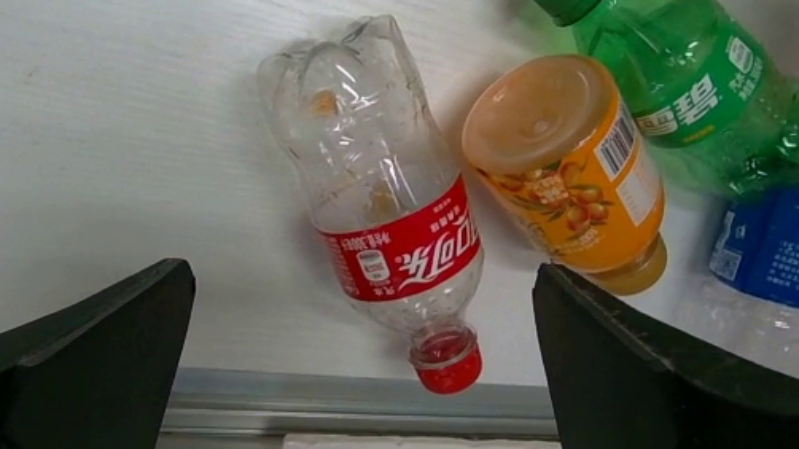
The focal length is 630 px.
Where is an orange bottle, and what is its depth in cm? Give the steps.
Pixel: (551, 139)
Endpoints: (512, 213), (646, 146)
Apparent size = √((646 - 512)² + (213 - 146)²) = 150 px
True size ≈ 5.8 cm
Depth = focal length · true size / apparent size = 630 · 5.8 / 150 = 24.4 cm
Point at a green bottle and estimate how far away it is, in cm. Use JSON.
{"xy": [739, 128], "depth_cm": 26.5}
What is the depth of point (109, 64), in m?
0.235
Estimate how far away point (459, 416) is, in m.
0.330
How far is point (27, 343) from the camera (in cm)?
9.3
